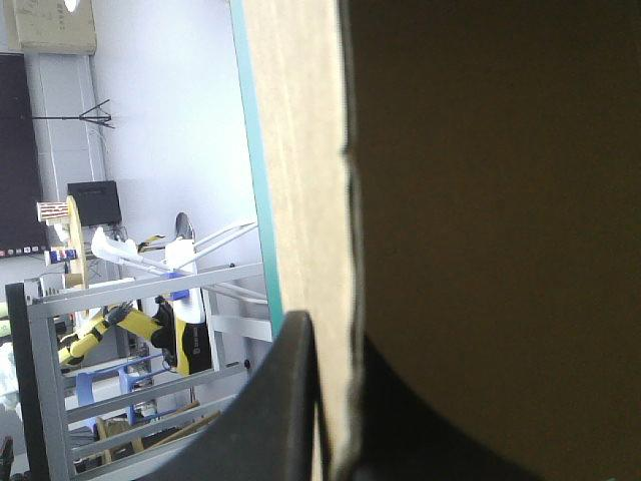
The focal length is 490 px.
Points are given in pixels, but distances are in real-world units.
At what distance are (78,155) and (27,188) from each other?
20.02 inches

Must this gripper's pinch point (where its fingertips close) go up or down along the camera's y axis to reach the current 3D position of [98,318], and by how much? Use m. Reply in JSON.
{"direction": "down", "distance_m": 0.614}

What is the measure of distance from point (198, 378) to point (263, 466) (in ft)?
8.955

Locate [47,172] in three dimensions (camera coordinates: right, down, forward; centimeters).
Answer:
(-239.5, -38.1, 445.5)

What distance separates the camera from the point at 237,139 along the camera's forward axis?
2.296 metres

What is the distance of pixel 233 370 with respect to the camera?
8.516ft

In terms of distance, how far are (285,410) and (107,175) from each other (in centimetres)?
510.7

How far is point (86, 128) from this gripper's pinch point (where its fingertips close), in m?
5.035

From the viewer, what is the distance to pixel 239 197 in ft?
7.723

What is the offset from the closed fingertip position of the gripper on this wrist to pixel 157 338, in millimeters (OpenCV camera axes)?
(-1047, 778, 3159)

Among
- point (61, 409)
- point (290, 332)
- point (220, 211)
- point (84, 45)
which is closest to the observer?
point (290, 332)

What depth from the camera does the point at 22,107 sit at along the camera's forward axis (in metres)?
4.370

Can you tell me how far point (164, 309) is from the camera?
3.400 m

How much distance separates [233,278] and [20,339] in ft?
2.244

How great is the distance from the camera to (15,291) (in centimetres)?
140.1

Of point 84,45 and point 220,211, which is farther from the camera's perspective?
point 84,45

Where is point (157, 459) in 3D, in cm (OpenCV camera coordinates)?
(-51.5, 79.2, 162.3)

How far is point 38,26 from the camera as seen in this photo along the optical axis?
14.010ft

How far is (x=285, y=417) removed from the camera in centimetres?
7.3

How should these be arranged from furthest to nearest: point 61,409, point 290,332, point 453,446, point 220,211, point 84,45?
point 84,45 → point 220,211 → point 61,409 → point 290,332 → point 453,446

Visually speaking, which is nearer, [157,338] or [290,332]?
[290,332]

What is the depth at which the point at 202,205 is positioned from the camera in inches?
110.33

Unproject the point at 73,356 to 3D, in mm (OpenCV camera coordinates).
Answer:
(-1440, 836, 2966)

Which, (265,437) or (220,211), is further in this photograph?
(220,211)

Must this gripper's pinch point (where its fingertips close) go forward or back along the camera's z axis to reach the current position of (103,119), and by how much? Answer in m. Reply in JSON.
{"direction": "forward", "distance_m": 4.420}

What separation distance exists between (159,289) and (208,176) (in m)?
1.123

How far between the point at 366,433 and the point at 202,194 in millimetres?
2796
